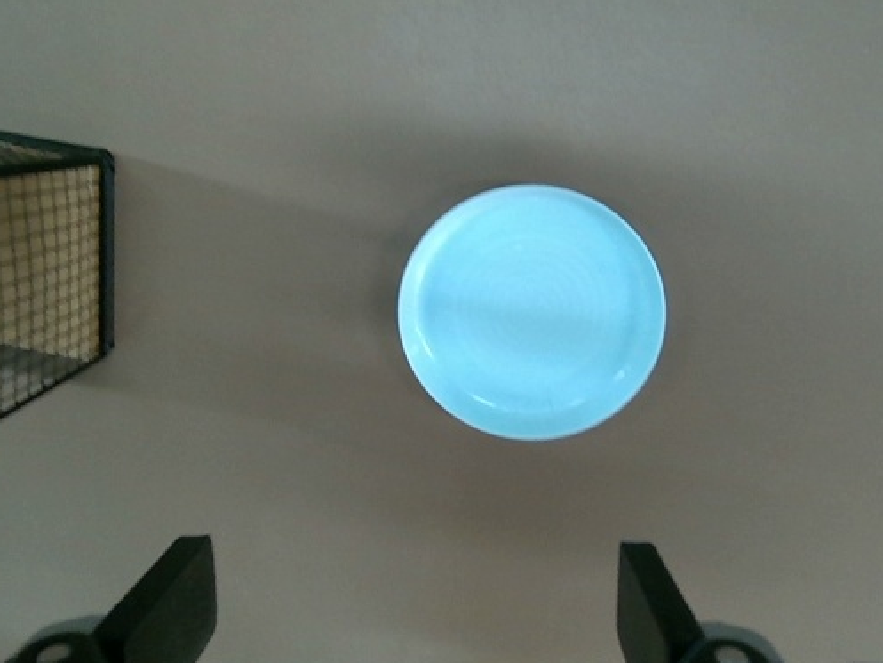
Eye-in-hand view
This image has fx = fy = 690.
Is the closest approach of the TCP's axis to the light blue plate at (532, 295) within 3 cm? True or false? False.
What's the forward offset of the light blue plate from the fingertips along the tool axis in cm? ~32.9 cm.
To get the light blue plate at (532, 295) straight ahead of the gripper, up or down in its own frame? Up.
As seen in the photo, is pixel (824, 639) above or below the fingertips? Below.
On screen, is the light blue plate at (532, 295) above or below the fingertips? Above.
